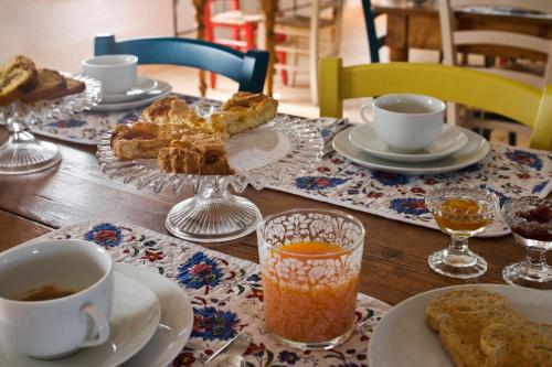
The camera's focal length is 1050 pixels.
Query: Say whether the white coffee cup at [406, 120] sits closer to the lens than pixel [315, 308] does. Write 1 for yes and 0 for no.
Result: 0
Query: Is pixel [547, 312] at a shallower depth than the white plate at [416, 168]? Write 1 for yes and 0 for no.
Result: 1
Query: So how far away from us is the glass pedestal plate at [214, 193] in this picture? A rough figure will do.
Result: 115 cm.
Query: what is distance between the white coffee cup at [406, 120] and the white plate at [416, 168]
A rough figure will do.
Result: 6 cm.
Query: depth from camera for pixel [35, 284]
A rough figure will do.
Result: 90 cm.
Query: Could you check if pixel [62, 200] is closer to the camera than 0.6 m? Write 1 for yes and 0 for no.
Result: 0
